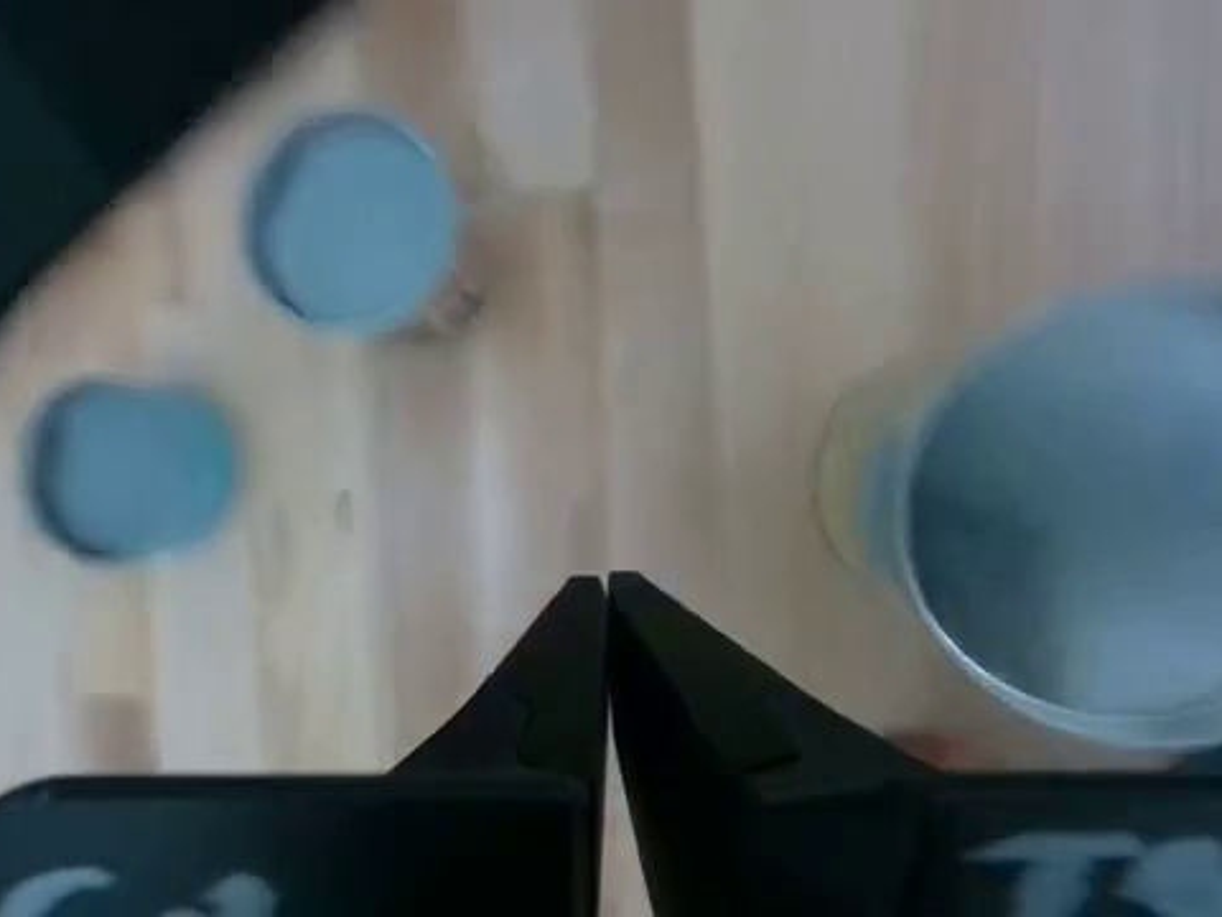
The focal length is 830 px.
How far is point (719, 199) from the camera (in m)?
0.223
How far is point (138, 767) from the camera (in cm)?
31.9
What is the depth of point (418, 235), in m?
0.237
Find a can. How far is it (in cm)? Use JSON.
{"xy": [1073, 480], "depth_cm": 11.8}
